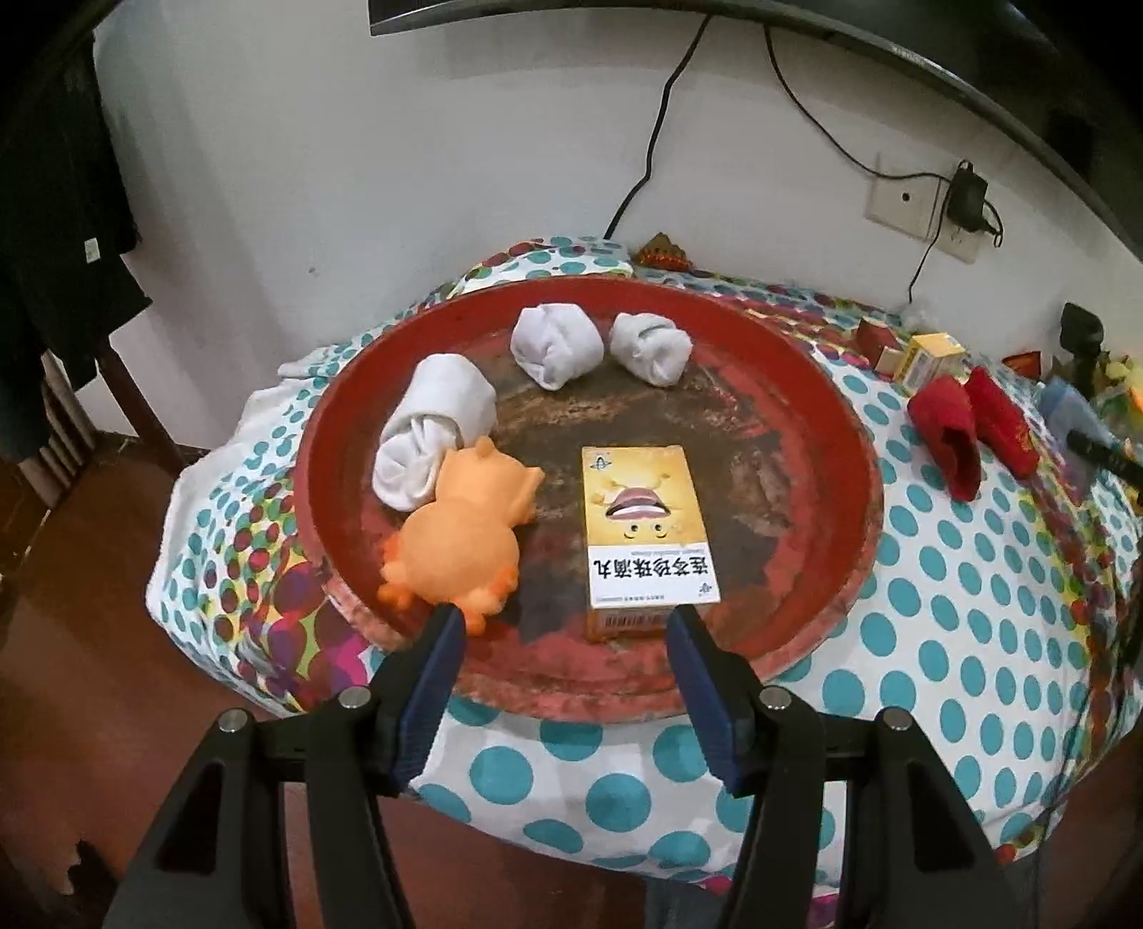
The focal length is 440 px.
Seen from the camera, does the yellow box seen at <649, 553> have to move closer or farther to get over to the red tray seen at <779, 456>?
farther

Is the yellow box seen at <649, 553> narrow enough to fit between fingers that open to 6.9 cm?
yes

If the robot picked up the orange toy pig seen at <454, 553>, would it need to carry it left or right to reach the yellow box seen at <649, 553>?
right

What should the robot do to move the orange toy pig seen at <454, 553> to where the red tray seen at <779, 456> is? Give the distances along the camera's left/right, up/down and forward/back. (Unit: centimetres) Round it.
17 cm to the right, 5 cm up and 9 cm forward

